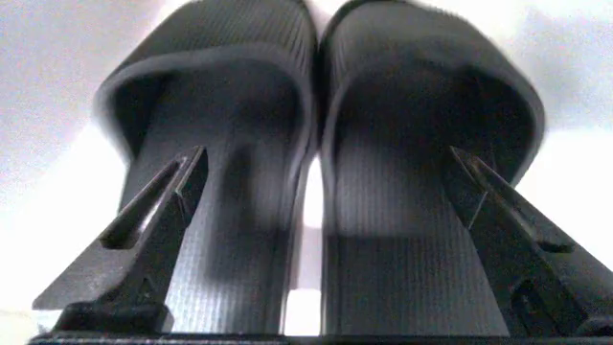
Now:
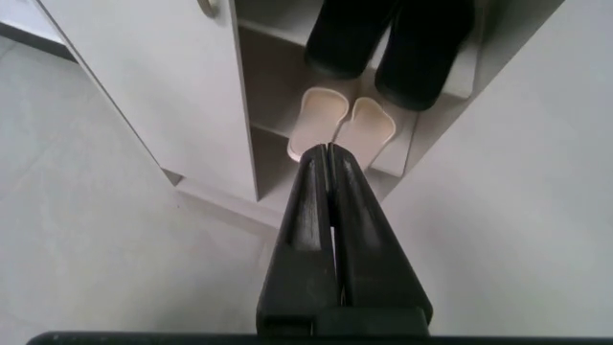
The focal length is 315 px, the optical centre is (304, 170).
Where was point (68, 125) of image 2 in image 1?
out of view
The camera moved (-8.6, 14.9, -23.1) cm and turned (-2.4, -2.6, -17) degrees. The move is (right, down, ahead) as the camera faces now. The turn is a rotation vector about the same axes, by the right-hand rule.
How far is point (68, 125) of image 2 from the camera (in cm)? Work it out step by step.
Same point in image 1: out of view, so can't triangulate
Estimated depth ≈ 93.3 cm
